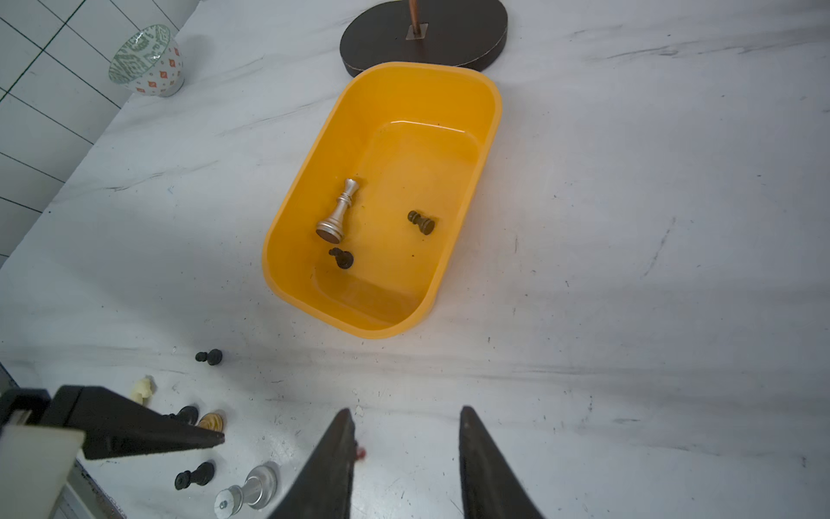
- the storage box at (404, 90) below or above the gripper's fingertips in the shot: above
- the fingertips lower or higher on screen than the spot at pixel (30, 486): higher
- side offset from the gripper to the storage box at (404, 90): 2 mm left
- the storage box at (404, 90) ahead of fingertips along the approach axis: 290 mm
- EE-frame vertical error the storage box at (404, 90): 99 mm up
